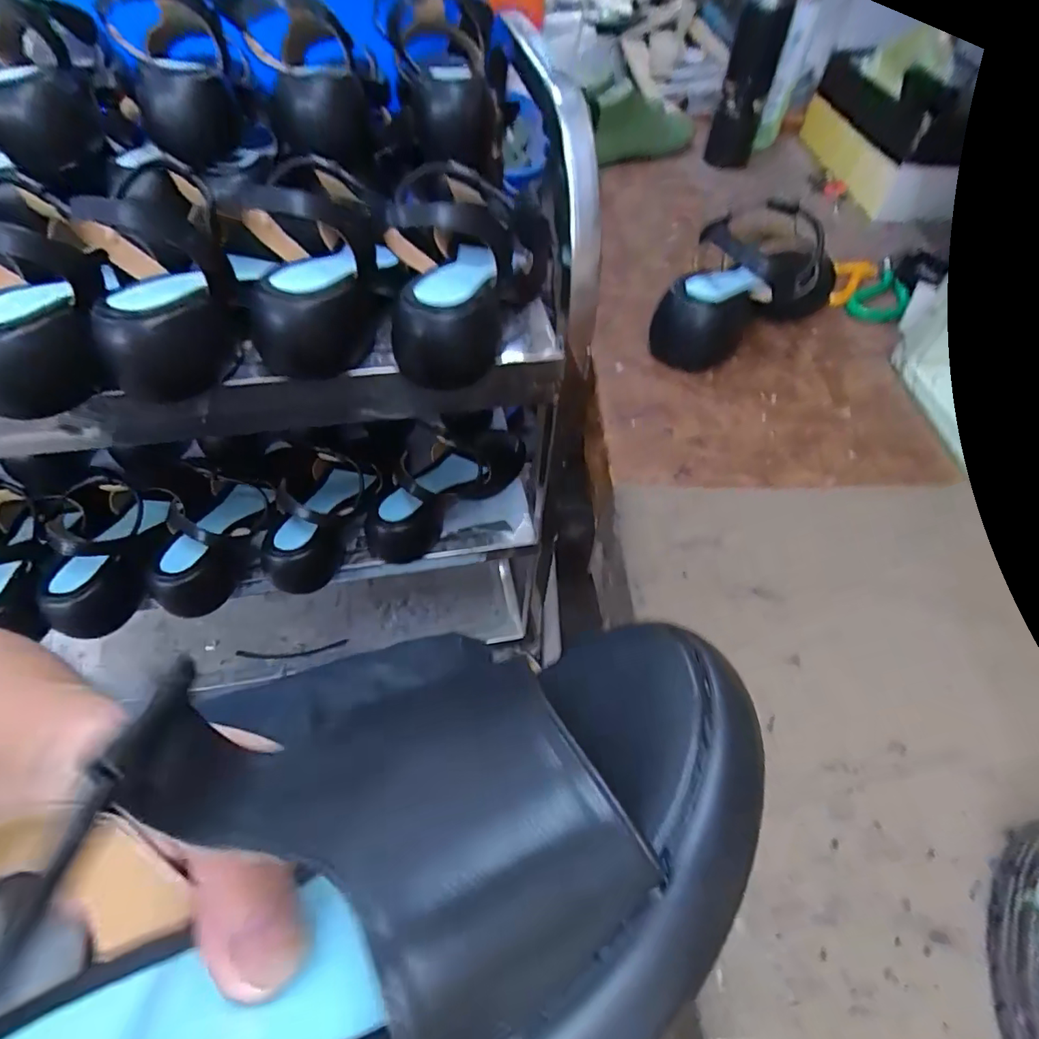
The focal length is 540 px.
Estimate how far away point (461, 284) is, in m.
0.388
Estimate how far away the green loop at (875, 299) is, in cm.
59.6
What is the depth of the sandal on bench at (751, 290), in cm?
52.1
